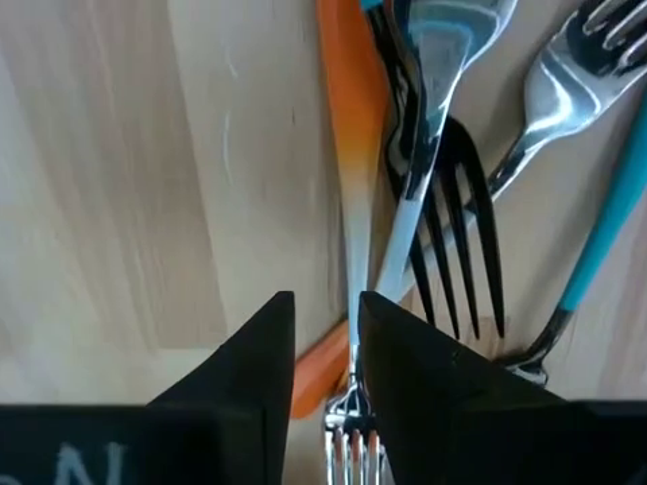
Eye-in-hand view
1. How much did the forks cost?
The photo can't show what the forks cost.
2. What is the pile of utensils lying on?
A light wooden surface
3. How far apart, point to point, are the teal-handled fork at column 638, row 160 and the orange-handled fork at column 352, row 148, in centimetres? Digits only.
7
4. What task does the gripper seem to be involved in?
Picking up cutlery
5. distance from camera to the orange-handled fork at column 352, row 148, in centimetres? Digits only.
11
